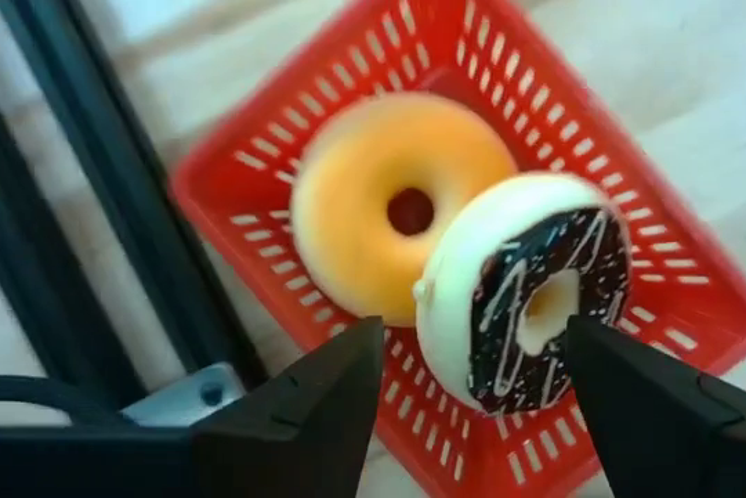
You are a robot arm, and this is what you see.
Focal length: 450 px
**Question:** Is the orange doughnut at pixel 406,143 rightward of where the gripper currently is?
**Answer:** no

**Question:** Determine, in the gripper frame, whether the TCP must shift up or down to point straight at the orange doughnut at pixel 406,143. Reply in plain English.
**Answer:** In the end effector's frame, pointing straight at the orange doughnut at pixel 406,143 requires the gripper to move up.

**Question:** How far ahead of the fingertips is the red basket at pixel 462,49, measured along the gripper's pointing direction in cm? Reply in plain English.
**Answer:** Projected onto the approach axis, the distance from the fingertips to the red basket at pixel 462,49 comes to 8 cm.

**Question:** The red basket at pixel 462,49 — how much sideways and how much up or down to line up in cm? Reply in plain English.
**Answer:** The gripper is lined up with the red basket at pixel 462,49 once it moves 0 cm to the left and 7 cm up.

